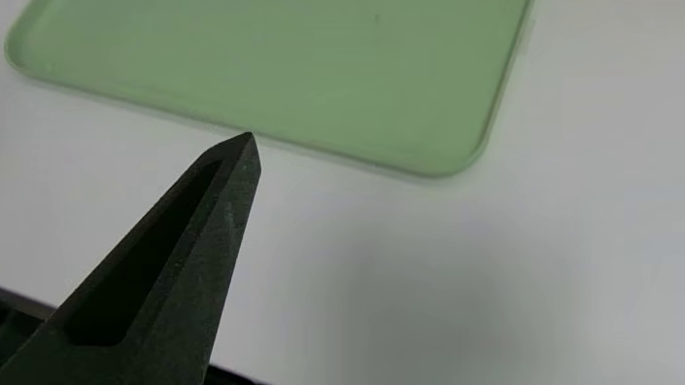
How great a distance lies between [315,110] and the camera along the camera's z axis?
1.439 ft

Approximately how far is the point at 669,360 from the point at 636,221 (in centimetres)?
8.1

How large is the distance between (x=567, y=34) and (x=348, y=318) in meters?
0.240

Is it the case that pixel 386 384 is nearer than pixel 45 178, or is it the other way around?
pixel 386 384

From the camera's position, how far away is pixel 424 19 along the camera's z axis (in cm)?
44.7

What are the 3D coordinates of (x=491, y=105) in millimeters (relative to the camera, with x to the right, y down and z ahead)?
(98, -57, 406)

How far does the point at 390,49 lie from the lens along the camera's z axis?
1.455ft

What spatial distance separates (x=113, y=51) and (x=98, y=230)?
14.6 centimetres

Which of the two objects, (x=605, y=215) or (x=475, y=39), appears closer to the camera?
(x=605, y=215)

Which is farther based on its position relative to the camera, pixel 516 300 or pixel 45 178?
pixel 45 178

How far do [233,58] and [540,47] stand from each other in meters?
0.220

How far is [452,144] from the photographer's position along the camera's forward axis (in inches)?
15.84

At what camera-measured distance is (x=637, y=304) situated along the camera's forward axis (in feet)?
1.095

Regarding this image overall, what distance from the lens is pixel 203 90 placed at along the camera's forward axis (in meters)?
0.468

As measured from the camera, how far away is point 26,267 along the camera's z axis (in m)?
0.447

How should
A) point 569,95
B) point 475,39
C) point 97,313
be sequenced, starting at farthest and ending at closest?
point 475,39, point 569,95, point 97,313

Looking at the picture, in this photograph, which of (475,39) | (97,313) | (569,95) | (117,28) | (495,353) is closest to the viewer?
(97,313)

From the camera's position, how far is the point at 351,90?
0.438m

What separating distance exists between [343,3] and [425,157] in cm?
14.5

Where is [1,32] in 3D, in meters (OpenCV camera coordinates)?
(-0.266, -0.127, 0.543)

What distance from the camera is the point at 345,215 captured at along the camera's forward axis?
402 mm

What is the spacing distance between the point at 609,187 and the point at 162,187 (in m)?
0.291

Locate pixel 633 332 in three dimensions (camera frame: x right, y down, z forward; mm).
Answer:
(160, 78, 328)
